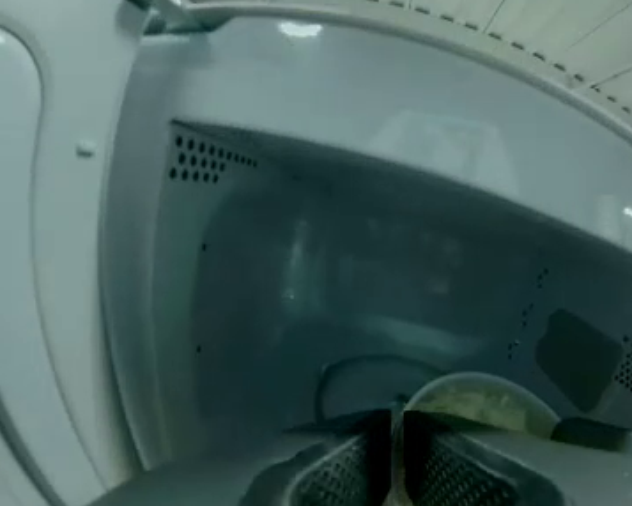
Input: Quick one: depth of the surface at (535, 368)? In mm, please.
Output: 208 mm
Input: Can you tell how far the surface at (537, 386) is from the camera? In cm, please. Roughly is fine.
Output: 20 cm
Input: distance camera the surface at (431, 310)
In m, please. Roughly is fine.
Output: 0.31 m
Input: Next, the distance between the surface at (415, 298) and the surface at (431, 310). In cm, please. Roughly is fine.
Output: 3 cm
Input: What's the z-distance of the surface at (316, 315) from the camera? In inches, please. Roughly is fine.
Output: 13 in
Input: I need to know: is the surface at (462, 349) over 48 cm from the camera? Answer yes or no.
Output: No
